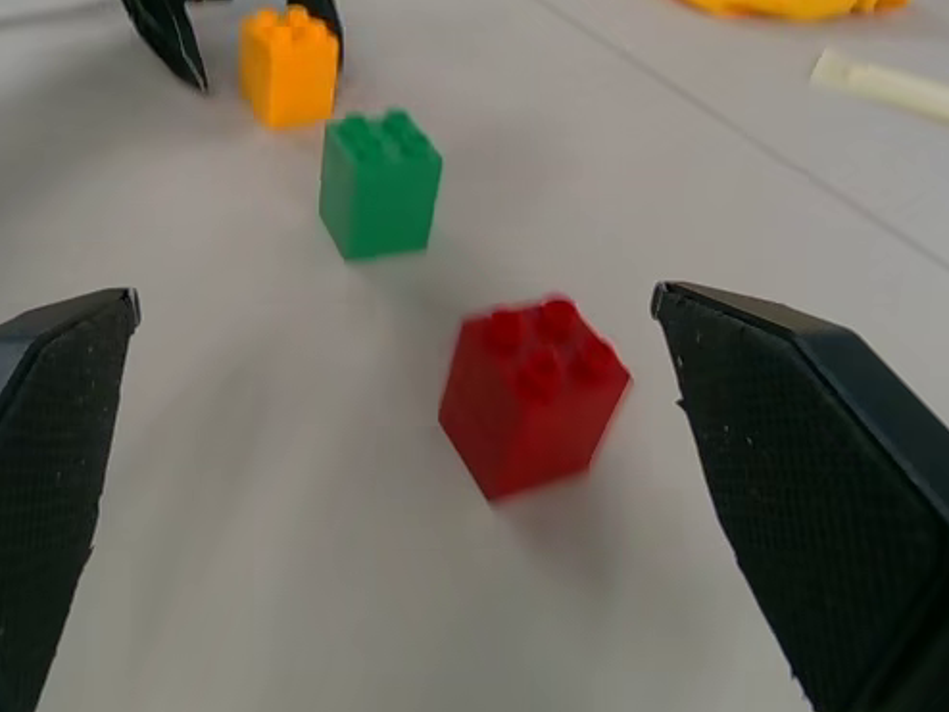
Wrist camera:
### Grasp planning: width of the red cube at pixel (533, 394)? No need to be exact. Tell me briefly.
It's about 5 cm across.

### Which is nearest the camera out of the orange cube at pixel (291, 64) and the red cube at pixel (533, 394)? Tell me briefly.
The red cube is closer.

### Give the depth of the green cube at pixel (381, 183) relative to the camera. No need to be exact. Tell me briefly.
It's roughly 25 cm from the lens.

